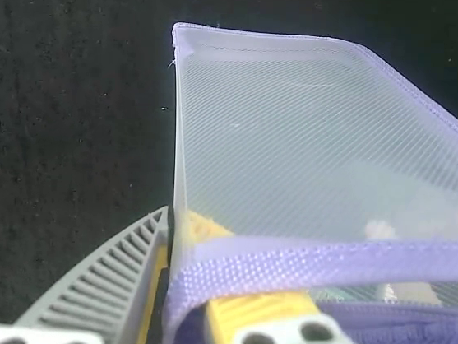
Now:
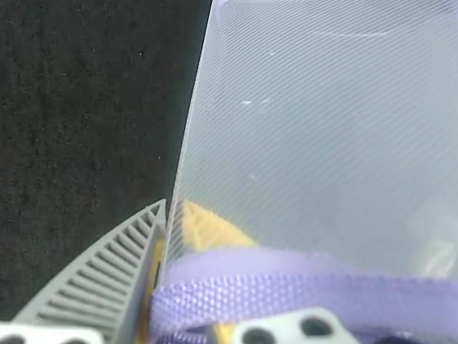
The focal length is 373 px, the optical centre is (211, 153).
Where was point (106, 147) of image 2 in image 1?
[82, 180]
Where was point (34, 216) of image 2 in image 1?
[21, 249]
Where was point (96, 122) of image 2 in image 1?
[71, 158]
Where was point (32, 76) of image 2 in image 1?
[12, 123]
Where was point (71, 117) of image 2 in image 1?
[48, 156]
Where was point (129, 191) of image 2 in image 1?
[106, 218]
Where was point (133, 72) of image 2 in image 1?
[100, 111]
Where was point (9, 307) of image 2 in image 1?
hidden
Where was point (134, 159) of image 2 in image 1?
[108, 188]
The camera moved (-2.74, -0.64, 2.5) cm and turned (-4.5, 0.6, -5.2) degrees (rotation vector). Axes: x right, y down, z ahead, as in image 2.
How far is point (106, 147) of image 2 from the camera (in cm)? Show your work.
Same point in image 1: (82, 180)
Lens distortion: small
Corrected for the turn = (82, 180) rotated by (4.5, -0.6, 5.2) degrees = (77, 139)
Disparity in x = 77 − 106 = -29 px
Pixels from centre = 77 − 211 = -134 px
Depth = (focal length × move right − pixels from centre × move ahead) ÷ disparity = (373 × (-2.74) − (-134) × 2.5) ÷ (-29) = (-1022.02 − (-335)) ÷ (-29) = -687.02 ÷ (-29) = 23.7 cm
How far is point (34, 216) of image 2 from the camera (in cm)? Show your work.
Same point in image 1: (21, 249)
Lens distortion: small
Corrected for the turn = (21, 249) rotated by (4.5, -0.6, 5.2) degrees = (12, 201)
Disparity in x = 12 − 34 = -22 px
Pixels from centre = 12 − 211 = -199 px
Depth = (focal length × move right − pixels from centre × move ahead) ÷ disparity = (373 × (-2.74) − (-199) × 2.5) ÷ (-22) = (-1022.02 − (-497.5)) ÷ (-22) = -524.52 ÷ (-22) = 23.8 cm
